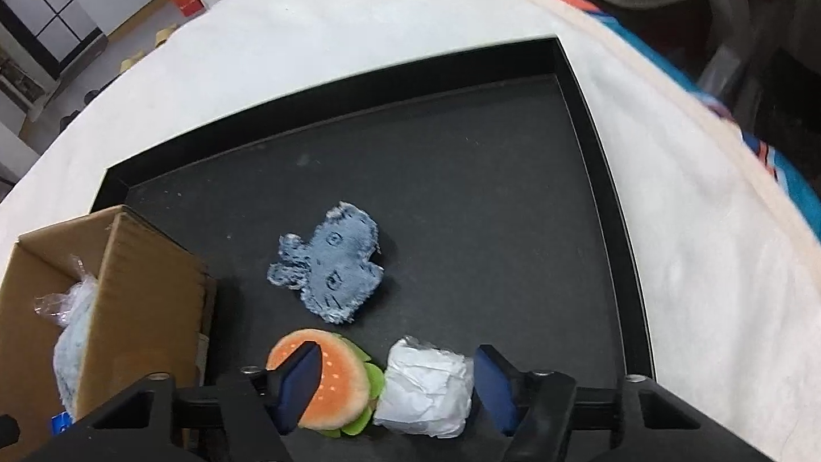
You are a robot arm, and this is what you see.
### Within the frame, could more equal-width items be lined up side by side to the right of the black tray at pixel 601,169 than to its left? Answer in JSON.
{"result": "no"}

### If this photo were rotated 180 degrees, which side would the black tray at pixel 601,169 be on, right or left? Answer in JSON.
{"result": "left"}

